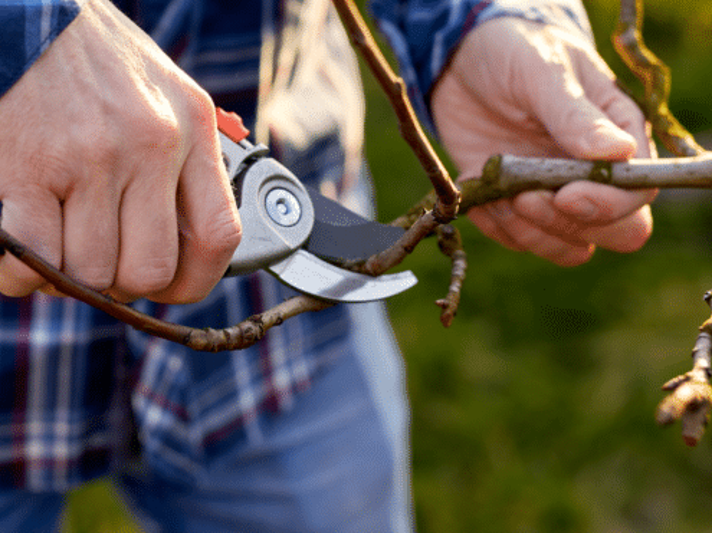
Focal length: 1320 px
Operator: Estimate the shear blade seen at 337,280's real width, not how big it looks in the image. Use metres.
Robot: 0.013 metres
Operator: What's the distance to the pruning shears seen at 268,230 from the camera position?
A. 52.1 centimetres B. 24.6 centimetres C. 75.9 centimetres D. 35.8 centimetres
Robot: A.
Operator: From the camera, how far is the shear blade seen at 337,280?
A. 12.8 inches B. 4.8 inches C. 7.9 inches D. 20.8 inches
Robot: D.
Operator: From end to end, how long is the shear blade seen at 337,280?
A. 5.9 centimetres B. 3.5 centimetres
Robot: A.
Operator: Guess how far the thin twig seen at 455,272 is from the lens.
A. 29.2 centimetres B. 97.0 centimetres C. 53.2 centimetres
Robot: C.
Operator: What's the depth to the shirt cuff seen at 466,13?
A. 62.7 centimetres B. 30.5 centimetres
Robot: A.
